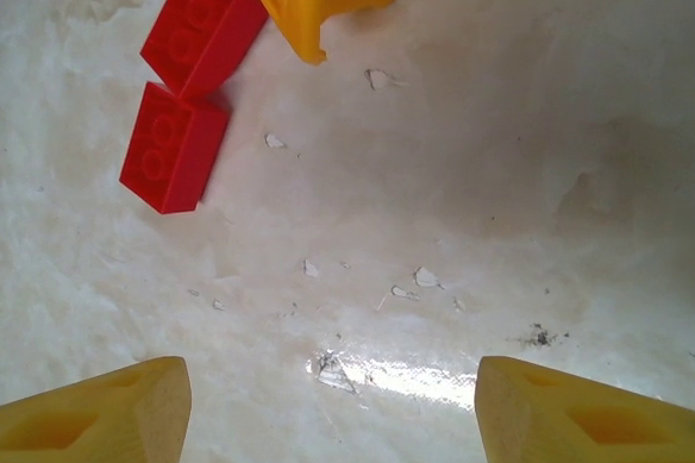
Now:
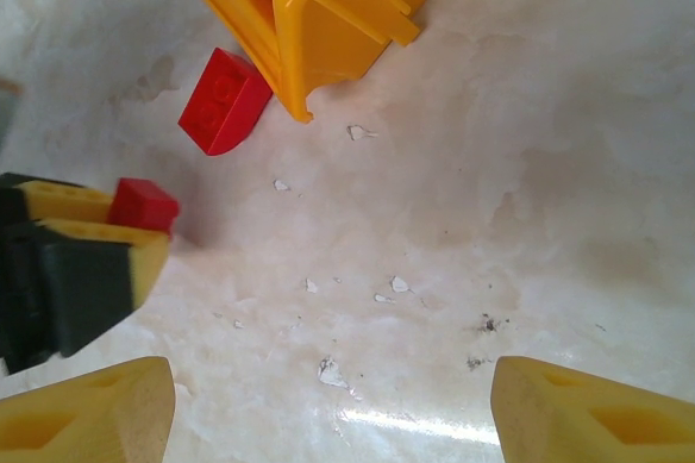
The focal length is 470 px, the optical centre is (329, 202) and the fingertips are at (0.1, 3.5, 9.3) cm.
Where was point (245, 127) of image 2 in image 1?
[229, 63]
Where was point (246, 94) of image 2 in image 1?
[232, 20]
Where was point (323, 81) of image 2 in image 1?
[339, 8]
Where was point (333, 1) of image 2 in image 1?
out of view
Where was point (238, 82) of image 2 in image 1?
[222, 3]
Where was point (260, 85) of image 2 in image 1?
[251, 8]
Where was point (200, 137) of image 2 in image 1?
[169, 72]
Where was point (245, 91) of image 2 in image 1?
[231, 15]
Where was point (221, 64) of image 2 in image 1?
out of view
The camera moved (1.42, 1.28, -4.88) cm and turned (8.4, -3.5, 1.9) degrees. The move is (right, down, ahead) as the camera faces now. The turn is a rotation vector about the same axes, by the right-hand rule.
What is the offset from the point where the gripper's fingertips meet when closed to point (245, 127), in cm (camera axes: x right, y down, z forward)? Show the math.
In image 1: (229, 63)
Lens distortion: small
Without the rotation = (229, 63) rotated by (-8.4, 3.5, -1.9) degrees = (258, 139)
Parallax in x = 258 − 245 = 13 px
Pixels from centre = 258 − 329 = -71 px
Depth = (focal length × move right − pixels from centre × move ahead) / parallax = (470 × 1.42 − (-71) × (-4.88)) / 13 = (667.4 − 346.48) / 13 = 320.92 / 13 = 24.7 cm
Right of the camera = (x − centre x) × depth / focal length = (245 − 329) × 24.7 / 470 = -4.4 cm
Down from the camera = (y − centre y) × depth / focal length = (127 − 202) × 24.7 / 470 = -3.9 cm
Offset = (right, down, depth) − fingertips = (-4.4, -3.9, 24.7) − (0.1, 3.5, 9.3) = (-4.5, -7.4, 15.4) cm
Between the fingers? no
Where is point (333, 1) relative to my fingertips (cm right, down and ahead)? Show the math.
In image 1: out of view, so can't triangulate
Estimated depth ≈ 15.3 cm
Right of the camera = (x − centre x) × depth / focal length = (333 − 329) × 15.3 / 470 = 0.1 cm
Down from the camera = (y − centre y) × depth / focal length = (1 − 202) × 15.3 / 470 = -6.5 cm
Offset = (right, down, depth) − fingertips = (0.1, -6.5, 15.3) − (0.1, 3.5, 9.3) = (0.0, -10.0, 6.0) cm
Between the fingers? no
